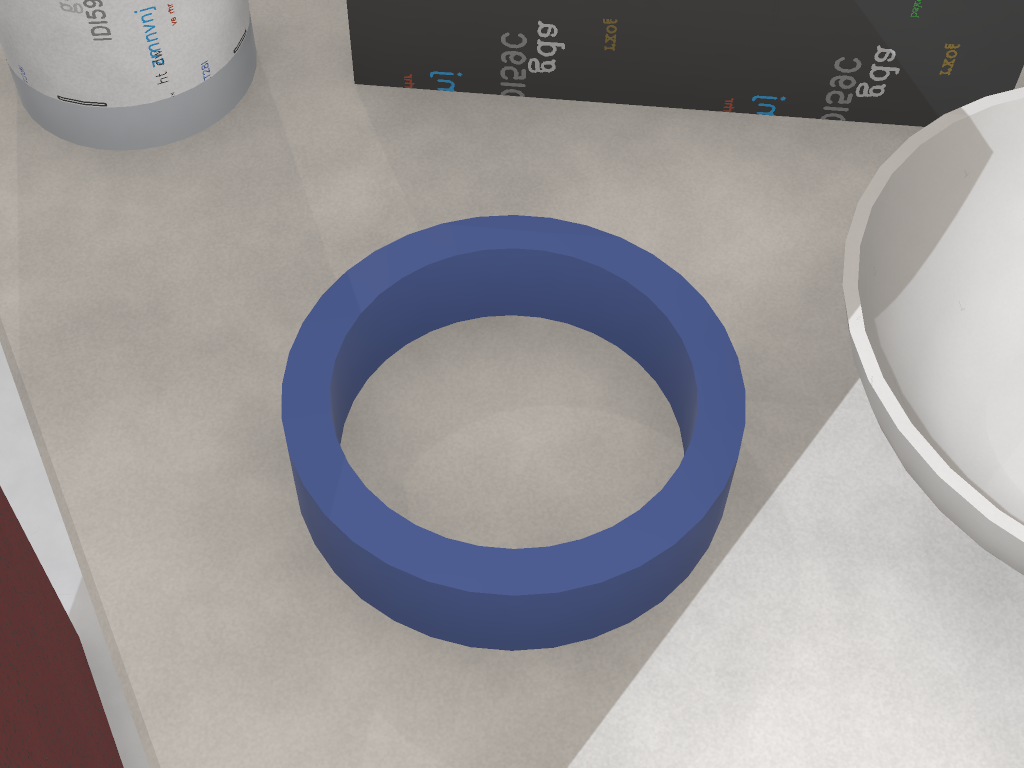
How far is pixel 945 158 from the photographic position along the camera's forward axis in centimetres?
31.6

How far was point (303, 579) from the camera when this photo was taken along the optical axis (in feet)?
0.974

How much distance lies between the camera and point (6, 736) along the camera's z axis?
0.623 meters

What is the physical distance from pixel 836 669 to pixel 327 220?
16.2cm

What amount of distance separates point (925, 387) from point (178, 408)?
0.545ft

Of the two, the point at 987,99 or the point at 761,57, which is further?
the point at 761,57

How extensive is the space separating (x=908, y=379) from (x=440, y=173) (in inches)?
5.05

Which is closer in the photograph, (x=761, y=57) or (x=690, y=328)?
(x=690, y=328)

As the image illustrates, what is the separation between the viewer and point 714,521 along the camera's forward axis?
293 millimetres

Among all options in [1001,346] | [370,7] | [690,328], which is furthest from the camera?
[370,7]

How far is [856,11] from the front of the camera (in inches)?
13.71

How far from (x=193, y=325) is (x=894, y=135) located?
18.6 centimetres

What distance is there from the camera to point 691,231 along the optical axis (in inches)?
13.96

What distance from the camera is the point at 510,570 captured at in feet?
0.892

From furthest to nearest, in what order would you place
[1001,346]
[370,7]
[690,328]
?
[370,7], [1001,346], [690,328]

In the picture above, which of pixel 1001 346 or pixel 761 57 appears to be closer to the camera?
pixel 1001 346

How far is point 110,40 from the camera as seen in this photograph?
0.338 metres

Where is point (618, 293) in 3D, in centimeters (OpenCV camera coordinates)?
(2.4, -2.0, 31.9)

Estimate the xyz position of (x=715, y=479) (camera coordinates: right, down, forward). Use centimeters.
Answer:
(4.0, 1.9, 28.4)

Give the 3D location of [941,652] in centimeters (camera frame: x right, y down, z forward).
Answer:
(8.7, 5.4, 29.0)

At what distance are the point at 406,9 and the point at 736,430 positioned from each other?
0.472 feet

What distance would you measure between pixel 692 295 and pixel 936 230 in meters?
0.059

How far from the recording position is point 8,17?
34.1 cm
